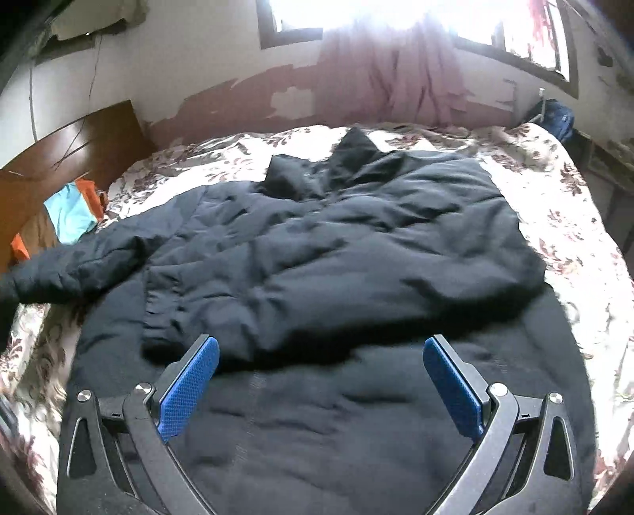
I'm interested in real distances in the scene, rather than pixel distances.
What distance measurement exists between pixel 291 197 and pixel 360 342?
12.20 inches

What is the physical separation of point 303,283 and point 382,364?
0.304ft

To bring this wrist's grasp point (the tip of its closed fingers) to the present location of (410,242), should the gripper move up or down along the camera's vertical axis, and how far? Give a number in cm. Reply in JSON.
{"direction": "up", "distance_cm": 5.8}

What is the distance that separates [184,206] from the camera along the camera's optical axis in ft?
1.147

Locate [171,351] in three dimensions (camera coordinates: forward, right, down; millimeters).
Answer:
(196, -146, 85)

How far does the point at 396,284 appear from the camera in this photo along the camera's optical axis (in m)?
0.176

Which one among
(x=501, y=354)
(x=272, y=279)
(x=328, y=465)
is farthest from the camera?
(x=272, y=279)

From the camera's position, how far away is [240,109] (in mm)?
1013

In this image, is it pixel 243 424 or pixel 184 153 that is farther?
pixel 184 153

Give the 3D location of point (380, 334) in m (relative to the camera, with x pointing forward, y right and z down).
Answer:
(0.164, 0.043, 0.048)

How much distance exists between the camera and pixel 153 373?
0.604 ft

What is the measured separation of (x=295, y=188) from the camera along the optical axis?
1.344 ft

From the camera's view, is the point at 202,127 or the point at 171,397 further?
the point at 202,127

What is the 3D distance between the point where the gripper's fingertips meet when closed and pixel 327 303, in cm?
5.2

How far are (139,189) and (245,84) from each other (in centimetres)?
72.1

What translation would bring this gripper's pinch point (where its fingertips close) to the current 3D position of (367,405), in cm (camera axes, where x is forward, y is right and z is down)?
(0.1, 2.8, 4.9)

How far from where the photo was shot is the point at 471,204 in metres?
0.229

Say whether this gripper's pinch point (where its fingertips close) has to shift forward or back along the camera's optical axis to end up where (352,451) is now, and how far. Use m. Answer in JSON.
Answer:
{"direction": "back", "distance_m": 0.022}

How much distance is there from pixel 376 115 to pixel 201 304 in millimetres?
1068

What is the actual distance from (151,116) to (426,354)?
5.629 feet

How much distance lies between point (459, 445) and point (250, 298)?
20.5cm

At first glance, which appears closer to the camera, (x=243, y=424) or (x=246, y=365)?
(x=243, y=424)

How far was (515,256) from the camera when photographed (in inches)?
6.98

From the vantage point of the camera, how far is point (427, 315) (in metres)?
0.161

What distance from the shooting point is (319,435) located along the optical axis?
0.398 ft

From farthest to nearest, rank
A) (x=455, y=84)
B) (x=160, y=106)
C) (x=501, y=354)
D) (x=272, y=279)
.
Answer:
(x=160, y=106) → (x=455, y=84) → (x=272, y=279) → (x=501, y=354)

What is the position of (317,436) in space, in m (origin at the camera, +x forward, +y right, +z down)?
(0.121, -0.002, 0.104)
